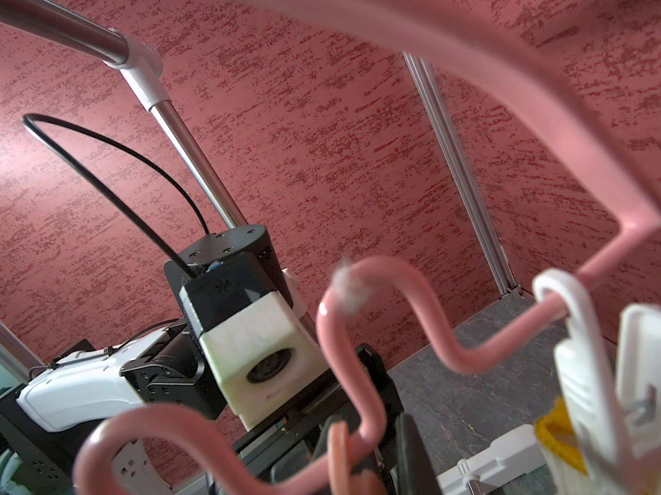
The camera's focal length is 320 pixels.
The planar move that aligns the end effector with the white end clip at [629, 436] is 6 cm right and 2 cm up.
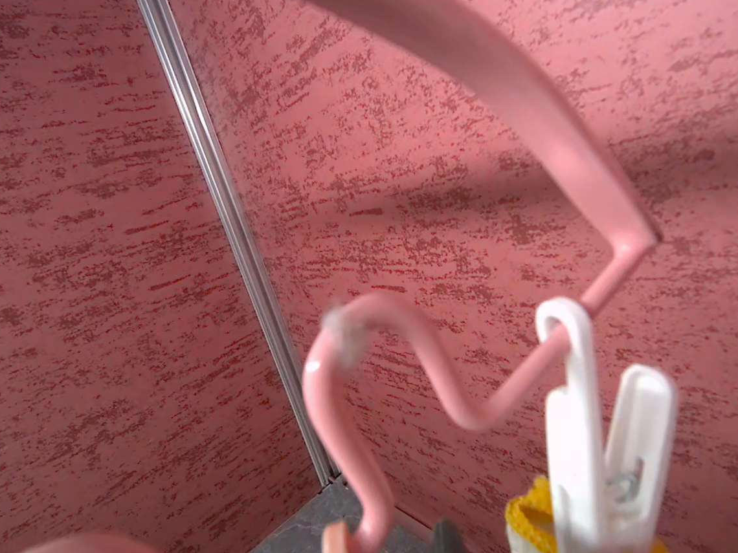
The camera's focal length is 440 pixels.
The planar move that aligns the end effector with the white end clip at [606, 481] is 4 cm right and 1 cm up.
